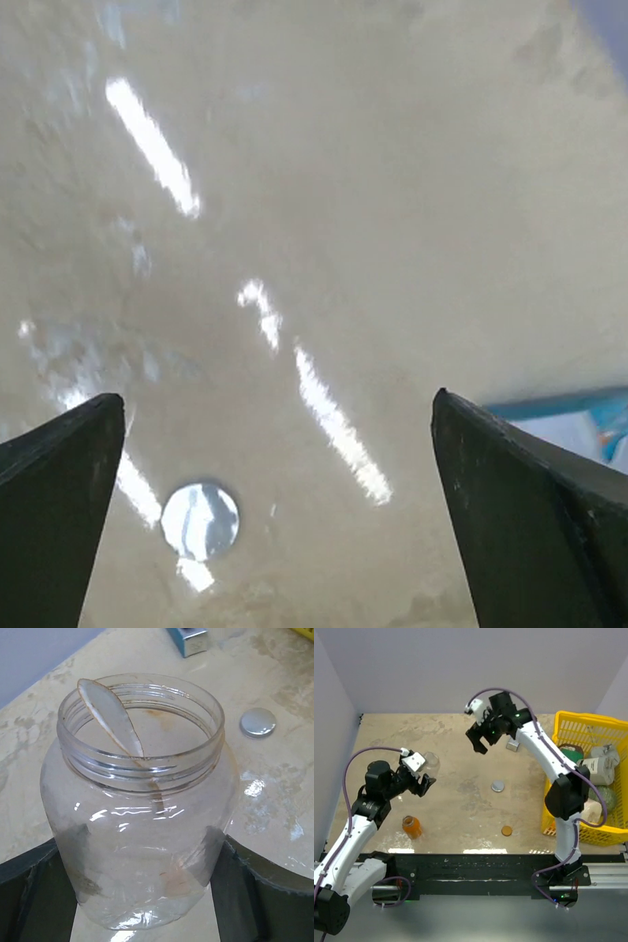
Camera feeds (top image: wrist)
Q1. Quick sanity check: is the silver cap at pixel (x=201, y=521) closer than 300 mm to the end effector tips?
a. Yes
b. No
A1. a

